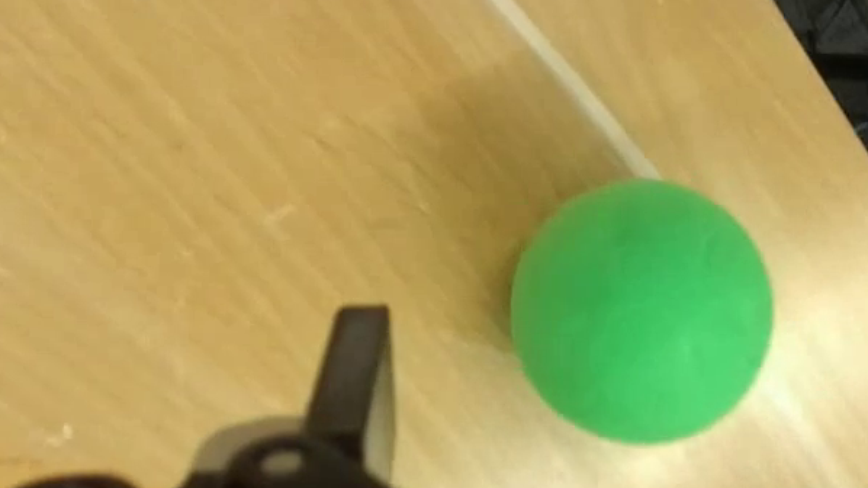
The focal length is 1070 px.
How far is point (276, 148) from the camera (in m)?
0.240
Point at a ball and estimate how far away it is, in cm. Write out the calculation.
Position in the image: (642, 312)
Edges: (550, 219), (735, 405)
Span in the image = √((735 − 550)² + (405 − 219)²) = 262 px
Physical span ≈ 5.9 cm
Distance from the camera = focal length × physical span ÷ span in the image = 1070 × 5.9 ÷ 262 = 24.1 cm
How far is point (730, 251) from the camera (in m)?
0.232
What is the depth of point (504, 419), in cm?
27.3
